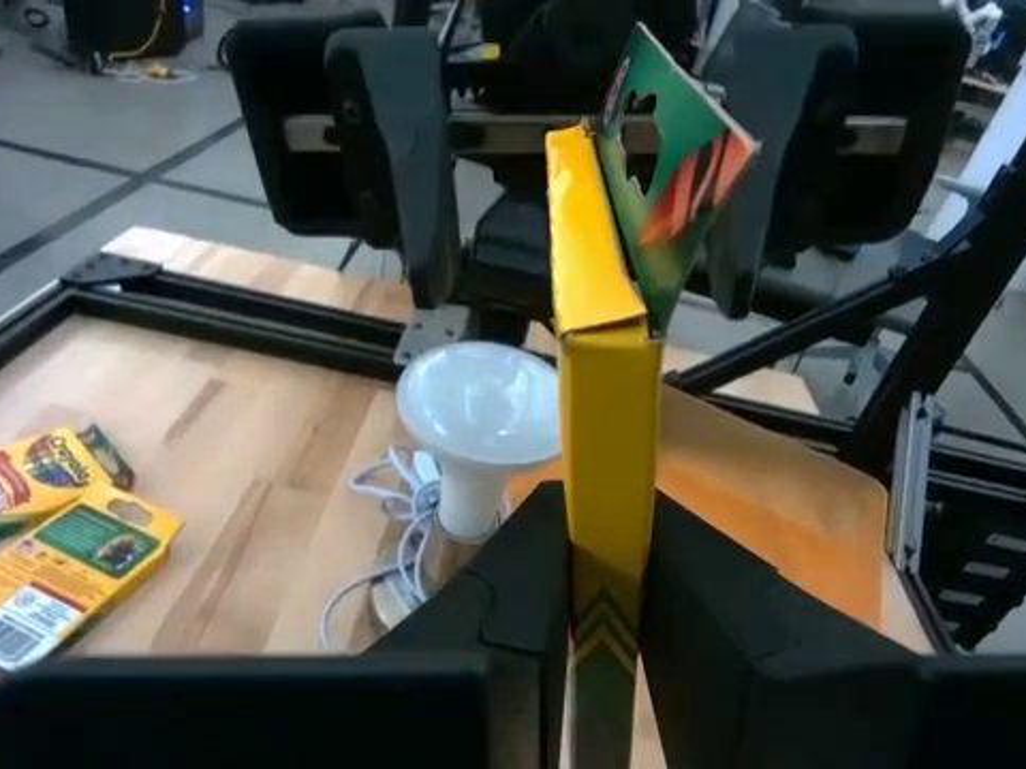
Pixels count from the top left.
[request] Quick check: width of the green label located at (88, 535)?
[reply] 30 millimetres.
